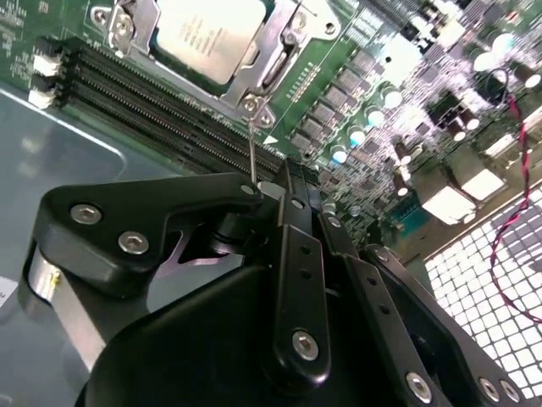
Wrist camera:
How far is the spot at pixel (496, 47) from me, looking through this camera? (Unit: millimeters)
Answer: Roughly 146 mm.
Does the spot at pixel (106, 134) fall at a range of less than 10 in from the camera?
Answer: Yes.
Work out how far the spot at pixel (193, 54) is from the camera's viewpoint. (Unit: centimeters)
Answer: Roughly 15.9 cm.
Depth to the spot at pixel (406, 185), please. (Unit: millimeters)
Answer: Roughly 196 mm.
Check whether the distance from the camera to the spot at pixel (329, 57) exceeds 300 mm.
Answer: No.
